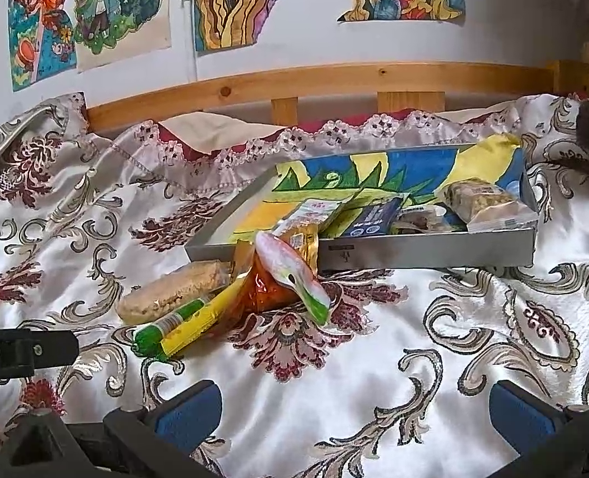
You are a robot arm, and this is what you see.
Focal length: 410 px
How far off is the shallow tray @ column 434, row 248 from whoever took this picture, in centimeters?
Around 32.8cm.
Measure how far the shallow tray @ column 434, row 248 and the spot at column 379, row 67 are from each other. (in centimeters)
Around 45.7cm.
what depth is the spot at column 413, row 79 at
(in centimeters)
Around 65.9cm.
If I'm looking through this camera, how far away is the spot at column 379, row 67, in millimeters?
Around 666mm.
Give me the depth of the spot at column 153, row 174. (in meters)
Around 0.668m.
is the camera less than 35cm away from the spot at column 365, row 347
Yes.
